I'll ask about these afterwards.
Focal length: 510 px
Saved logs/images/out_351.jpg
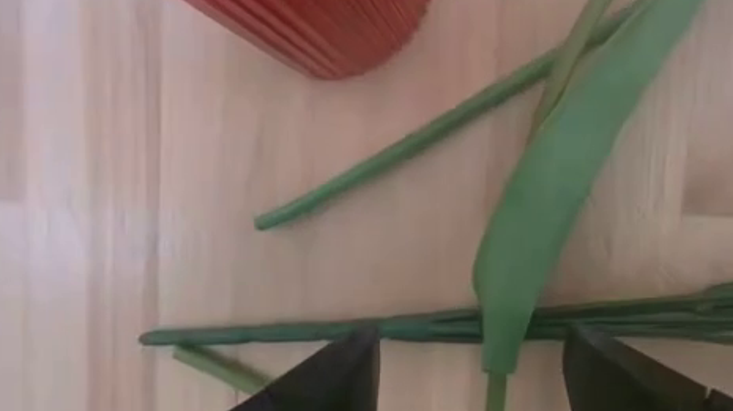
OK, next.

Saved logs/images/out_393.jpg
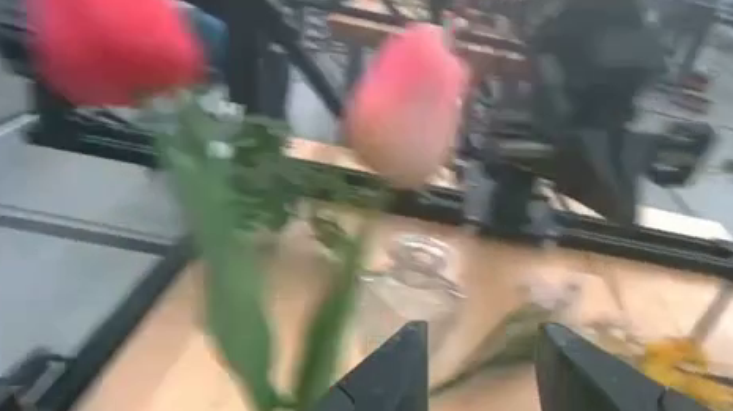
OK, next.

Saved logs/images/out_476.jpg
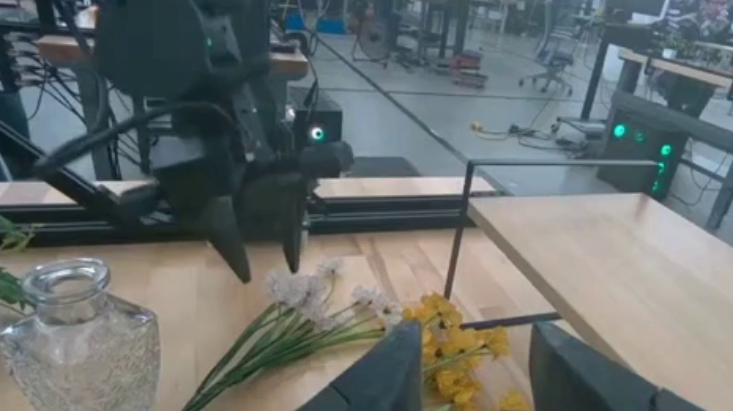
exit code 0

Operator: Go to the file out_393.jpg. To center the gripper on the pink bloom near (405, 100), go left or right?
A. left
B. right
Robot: A.
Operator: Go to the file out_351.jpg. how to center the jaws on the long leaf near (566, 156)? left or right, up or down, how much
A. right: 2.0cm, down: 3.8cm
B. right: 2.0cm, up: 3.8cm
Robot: B.
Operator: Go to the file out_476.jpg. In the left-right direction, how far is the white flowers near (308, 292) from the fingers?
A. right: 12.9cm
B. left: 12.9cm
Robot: B.
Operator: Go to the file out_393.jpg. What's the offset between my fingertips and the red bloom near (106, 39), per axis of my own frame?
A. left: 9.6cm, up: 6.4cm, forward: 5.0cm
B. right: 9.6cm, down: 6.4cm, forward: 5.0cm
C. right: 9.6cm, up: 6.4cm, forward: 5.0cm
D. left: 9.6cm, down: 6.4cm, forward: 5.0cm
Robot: A.
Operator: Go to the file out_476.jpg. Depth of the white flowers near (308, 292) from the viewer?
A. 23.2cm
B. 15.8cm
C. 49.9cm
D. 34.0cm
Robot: C.
